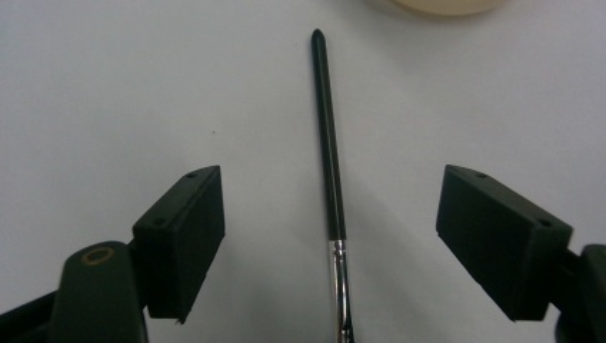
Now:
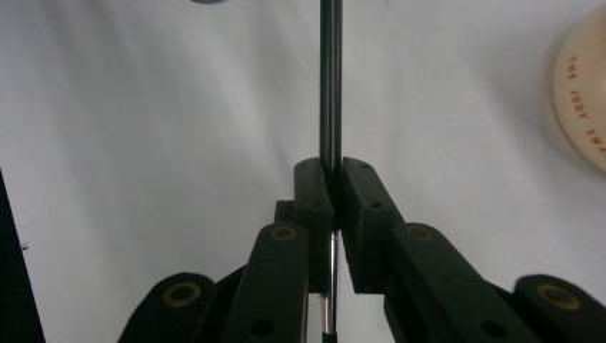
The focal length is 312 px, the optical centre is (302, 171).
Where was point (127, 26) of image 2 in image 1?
out of view
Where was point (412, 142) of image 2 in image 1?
[234, 46]
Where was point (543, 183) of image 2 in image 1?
[378, 45]
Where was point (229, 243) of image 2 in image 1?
[62, 205]
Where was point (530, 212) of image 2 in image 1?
[374, 76]
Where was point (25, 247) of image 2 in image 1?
out of view
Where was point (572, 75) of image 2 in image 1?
out of view
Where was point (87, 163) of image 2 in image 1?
out of view
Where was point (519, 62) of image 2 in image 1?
out of view
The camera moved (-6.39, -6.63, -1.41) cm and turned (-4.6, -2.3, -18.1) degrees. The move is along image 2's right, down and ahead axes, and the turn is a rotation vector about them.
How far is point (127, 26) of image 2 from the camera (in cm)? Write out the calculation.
Same point in image 1: out of view, so can't triangulate
Estimated depth ≈ 17.0 cm
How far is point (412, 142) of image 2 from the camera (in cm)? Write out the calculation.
Same point in image 1: (234, 46)
Lens distortion: small
With the camera's turn undone = (234, 46) rotated by (4.6, 2.3, 18.1) degrees = (292, 3)
Parallax in y = 3 - 142 = -139 px
Pixels from centre = 3 - 171 = -168 px
Depth = (focal length × move down - pixels from centre × move ahead) / parallax = (312 × (-6.63) - (-168) × (-1.41)) / (-139) = (-2068.56 - 236.88) / (-139) = -2305.44 / (-139) = 16.6 cm
